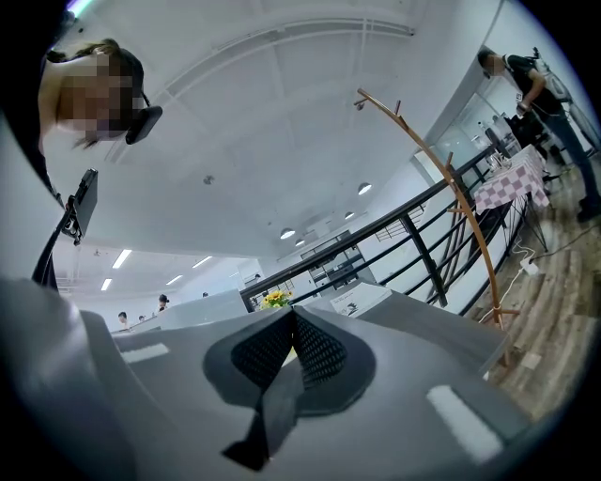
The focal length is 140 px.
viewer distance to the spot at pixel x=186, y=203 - 100.6 inches
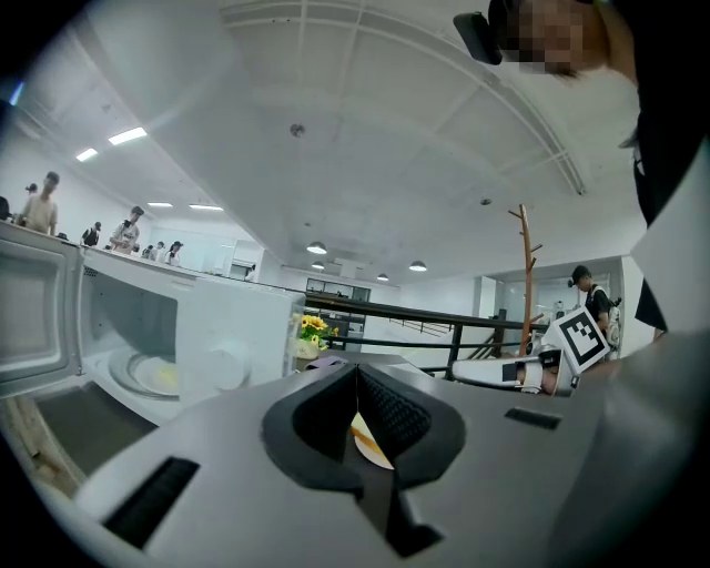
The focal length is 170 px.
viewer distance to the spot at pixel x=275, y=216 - 154.5 inches
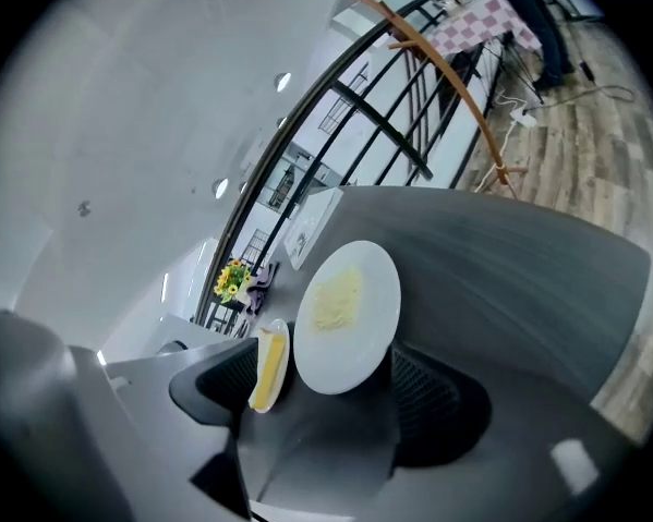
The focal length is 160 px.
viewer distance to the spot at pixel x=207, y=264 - 180.6 inches
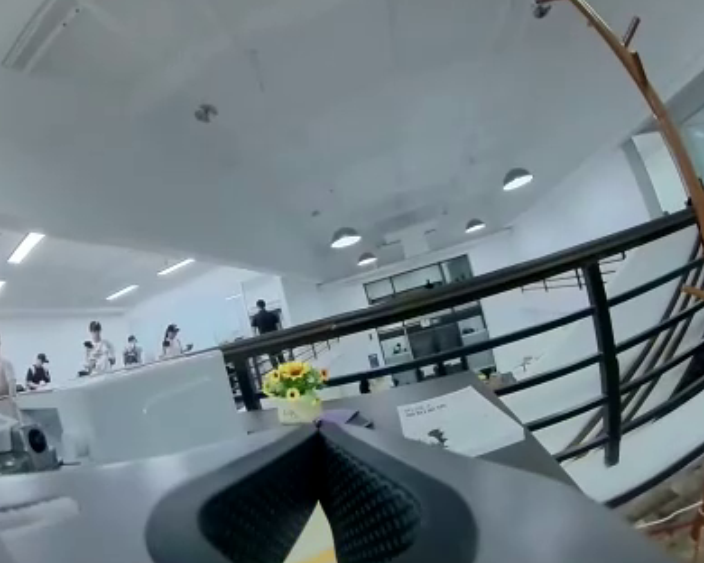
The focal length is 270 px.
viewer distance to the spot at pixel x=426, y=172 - 182.5 inches
